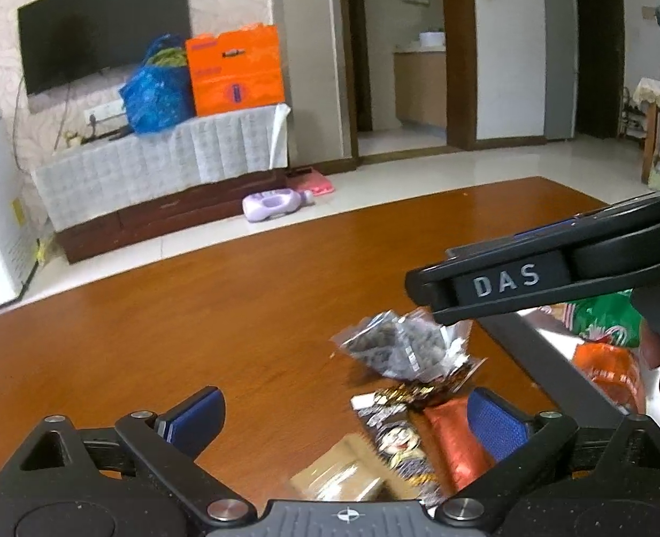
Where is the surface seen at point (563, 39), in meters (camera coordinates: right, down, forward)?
(2.161, -2.220, 2.803)

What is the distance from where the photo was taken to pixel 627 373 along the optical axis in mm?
215

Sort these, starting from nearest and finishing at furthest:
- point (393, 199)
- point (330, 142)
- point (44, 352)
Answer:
point (44, 352) → point (393, 199) → point (330, 142)

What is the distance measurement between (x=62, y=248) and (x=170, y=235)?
76.4cm

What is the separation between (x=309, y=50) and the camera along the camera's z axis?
2236 millimetres

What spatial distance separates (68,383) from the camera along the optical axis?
0.343 metres

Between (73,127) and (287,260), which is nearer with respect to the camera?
(287,260)

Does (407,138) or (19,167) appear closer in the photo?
(19,167)

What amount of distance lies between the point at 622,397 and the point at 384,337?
0.182 metres

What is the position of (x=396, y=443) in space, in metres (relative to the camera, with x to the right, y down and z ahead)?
(0.040, 0.106, 0.222)

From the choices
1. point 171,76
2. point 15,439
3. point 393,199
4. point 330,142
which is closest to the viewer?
point 15,439

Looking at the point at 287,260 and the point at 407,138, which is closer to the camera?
the point at 287,260

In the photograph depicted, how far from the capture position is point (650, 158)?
212.4 cm

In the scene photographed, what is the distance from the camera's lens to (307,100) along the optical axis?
239.4 centimetres

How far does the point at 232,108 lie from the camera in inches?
73.04

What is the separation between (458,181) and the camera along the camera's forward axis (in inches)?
91.31

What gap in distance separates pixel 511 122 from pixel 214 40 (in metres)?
2.535

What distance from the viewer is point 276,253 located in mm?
546

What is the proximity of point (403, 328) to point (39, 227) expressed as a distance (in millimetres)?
2578

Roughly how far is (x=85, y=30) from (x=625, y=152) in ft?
15.217

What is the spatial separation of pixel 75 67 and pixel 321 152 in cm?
170.2

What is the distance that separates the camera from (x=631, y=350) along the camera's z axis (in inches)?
9.54

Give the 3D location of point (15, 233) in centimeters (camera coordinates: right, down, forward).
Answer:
(-172.0, -23.3, 166.3)
